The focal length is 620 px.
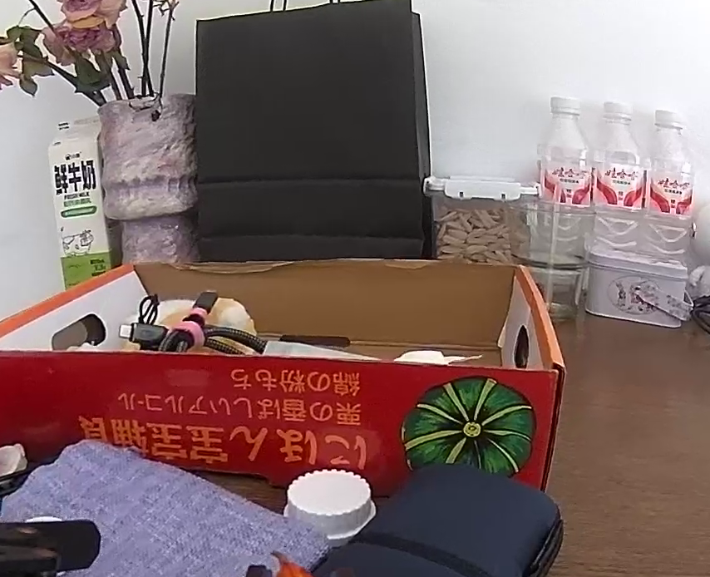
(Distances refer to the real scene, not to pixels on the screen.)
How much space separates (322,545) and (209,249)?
52.5 centimetres

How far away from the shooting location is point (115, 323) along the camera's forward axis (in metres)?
0.471

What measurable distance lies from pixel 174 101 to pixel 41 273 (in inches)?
16.10

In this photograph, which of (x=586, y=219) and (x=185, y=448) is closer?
(x=185, y=448)

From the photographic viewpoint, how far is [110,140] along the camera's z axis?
0.705 metres

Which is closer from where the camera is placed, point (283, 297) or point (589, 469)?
point (589, 469)

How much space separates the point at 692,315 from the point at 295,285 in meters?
0.435

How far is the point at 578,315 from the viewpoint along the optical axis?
61.0 cm

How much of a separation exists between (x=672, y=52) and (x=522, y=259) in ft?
1.144

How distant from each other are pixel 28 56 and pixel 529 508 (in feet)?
2.451

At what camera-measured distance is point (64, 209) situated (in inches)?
29.90

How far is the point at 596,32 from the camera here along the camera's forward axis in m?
0.667

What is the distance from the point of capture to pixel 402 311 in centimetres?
49.6

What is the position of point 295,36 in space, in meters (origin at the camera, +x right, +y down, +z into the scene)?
(-0.059, -0.283, 0.647)

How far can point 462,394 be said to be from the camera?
26.2 centimetres

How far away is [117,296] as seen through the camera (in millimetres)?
486

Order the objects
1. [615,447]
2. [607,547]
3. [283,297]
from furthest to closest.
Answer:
1. [283,297]
2. [615,447]
3. [607,547]

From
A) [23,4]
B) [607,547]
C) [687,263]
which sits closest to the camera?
[607,547]

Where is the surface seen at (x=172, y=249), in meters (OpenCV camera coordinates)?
(-0.223, -0.053, 0.747)

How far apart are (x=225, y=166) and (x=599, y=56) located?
460 millimetres

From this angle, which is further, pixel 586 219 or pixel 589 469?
pixel 586 219

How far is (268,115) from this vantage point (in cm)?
66.9

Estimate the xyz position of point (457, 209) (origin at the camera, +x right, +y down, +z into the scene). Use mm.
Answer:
(108, -86, 646)
